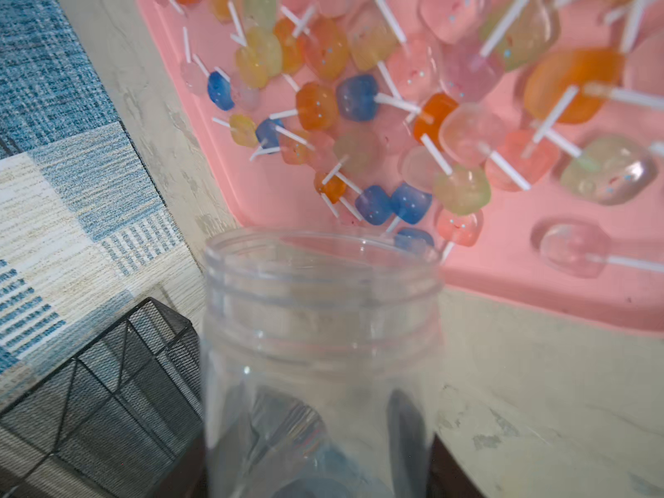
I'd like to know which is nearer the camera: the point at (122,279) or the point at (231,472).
The point at (231,472).
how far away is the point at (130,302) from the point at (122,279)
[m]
0.041 meters.
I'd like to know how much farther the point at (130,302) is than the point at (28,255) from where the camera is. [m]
0.109 meters.
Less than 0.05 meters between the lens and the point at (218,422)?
Nope.
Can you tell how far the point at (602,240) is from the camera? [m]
0.116 meters.
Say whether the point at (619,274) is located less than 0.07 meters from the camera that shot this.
Nope.
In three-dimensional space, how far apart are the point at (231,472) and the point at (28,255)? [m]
0.457 meters.
